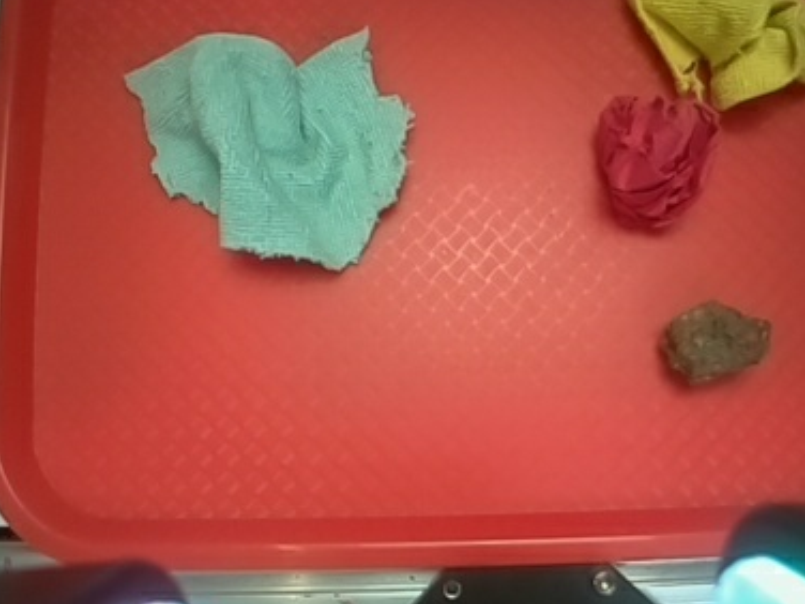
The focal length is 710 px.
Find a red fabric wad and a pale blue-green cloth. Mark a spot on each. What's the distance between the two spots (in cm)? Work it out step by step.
Red fabric wad: at (654, 159), depth ≈ 28.3 cm
Pale blue-green cloth: at (277, 138), depth ≈ 29.9 cm
Difference across the image ≈ 15.7 cm
Depth difference = 29.9 - 28.3 = 1.6 cm
Total distance = √(difference across the image² + depth difference²) = √(15.7² + 1.6²) = 15.8 cm
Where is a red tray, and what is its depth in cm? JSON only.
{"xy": [459, 416], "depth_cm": 30.4}
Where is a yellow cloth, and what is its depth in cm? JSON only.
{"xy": [728, 22], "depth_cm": 28.3}
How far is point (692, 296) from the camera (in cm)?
30.8
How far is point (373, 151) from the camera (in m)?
0.308
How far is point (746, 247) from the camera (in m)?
0.310
